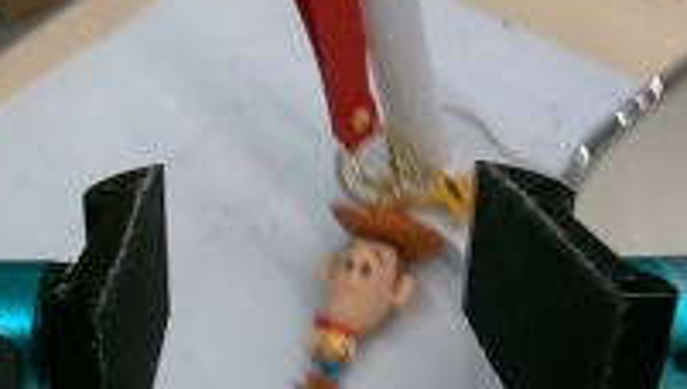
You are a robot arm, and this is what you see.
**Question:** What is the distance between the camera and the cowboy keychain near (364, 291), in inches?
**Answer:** Estimated at 9.9 in.

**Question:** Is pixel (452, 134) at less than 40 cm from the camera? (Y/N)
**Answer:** Y.

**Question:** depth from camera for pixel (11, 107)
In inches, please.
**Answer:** Roughly 15.9 in from the viewpoint.

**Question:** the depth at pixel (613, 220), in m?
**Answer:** Maybe 0.191 m.

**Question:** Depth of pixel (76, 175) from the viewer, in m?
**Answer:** 0.353 m from the camera.

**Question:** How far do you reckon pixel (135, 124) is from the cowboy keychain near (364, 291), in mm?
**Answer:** My estimate is 174 mm.

